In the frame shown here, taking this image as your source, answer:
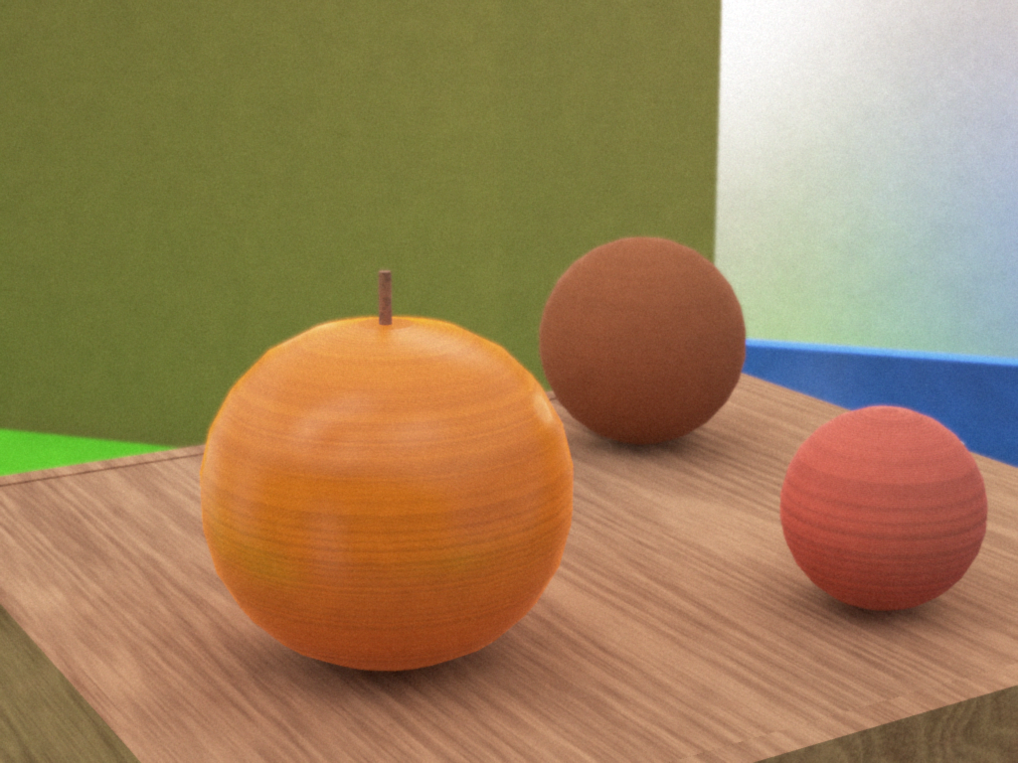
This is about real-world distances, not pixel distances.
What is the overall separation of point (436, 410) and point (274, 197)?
13.823 ft

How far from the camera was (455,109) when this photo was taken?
4.273m

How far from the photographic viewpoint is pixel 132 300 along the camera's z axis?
467.4 cm

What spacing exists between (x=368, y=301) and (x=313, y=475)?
415.9 cm

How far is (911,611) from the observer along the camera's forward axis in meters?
0.384

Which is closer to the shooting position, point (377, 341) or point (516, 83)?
point (377, 341)

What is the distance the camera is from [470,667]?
0.356 metres

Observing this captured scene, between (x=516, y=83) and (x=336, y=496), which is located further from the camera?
(x=516, y=83)

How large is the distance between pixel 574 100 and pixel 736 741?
391.8 centimetres

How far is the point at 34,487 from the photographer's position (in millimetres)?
465

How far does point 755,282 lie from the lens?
9.963 feet

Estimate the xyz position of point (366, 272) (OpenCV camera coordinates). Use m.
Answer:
(-0.348, -0.266, 4.446)

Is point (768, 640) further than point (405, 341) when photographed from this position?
Yes

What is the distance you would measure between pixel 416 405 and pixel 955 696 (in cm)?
11.6

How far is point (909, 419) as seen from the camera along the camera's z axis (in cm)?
37.3

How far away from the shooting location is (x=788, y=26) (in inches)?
114.90

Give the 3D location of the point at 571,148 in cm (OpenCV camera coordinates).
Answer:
(14.3, -53.8, 420.6)

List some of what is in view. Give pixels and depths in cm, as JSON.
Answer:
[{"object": "ball", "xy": [642, 340], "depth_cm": 47.2}]
